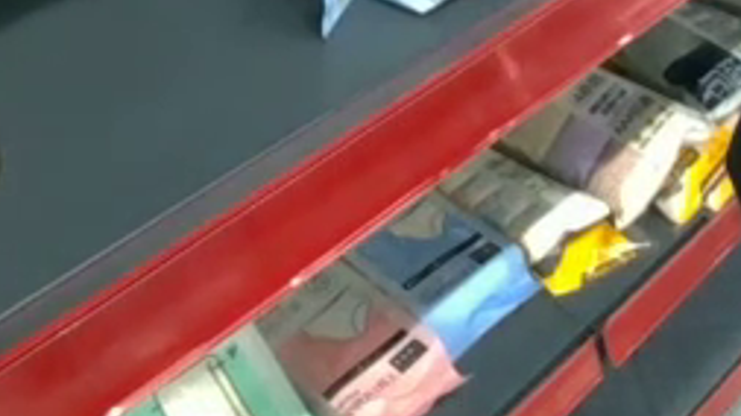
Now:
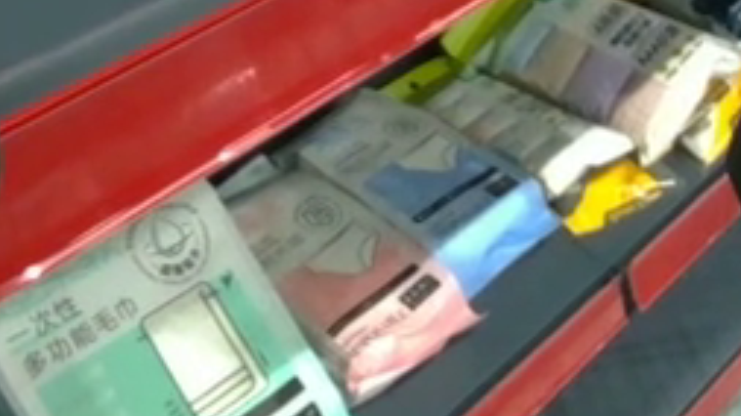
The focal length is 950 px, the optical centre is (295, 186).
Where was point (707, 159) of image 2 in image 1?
[679, 221]
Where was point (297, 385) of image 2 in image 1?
out of view
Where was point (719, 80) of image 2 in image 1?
[689, 148]
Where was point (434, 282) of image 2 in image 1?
[422, 347]
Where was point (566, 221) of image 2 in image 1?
[546, 283]
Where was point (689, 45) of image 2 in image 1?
[661, 115]
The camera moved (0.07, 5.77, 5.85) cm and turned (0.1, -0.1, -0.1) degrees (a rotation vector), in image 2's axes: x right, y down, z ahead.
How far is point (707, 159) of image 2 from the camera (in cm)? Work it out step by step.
Match in image 1: (679, 221)
Lens distortion: small
With the camera's turn undone = (679, 221) rotated by (-0.1, 0.1, 0.1) degrees = (681, 223)
Parallax in y = 223 − 159 = 64 px
Pixels from centre = 223 − 186 = 37 px
Depth = (focal length × move down − pixels from centre × move ahead) ÷ parallax = (950 × 5.77 − 37 × 5.85) ÷ 64 = (5481.5 − 216.45) ÷ 64 = 5265.05 ÷ 64 = 82.3 cm
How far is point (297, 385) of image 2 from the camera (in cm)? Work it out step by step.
Match in image 1: out of view, so can't triangulate
Depth ≈ 60.2 cm
